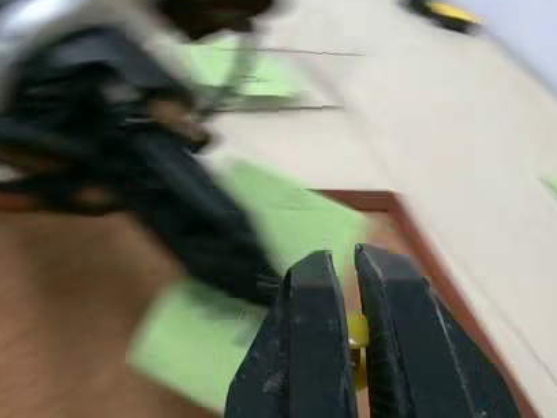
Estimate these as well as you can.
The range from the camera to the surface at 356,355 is 0.078 m.
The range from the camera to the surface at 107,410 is 0.207 m.
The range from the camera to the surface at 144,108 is 0.180 m.
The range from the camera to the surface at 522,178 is 0.503 m.
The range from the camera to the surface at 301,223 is 0.196 m.
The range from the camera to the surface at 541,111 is 0.658 m.
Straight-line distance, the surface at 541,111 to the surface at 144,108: 0.611 m.
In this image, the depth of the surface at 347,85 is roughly 0.519 m.
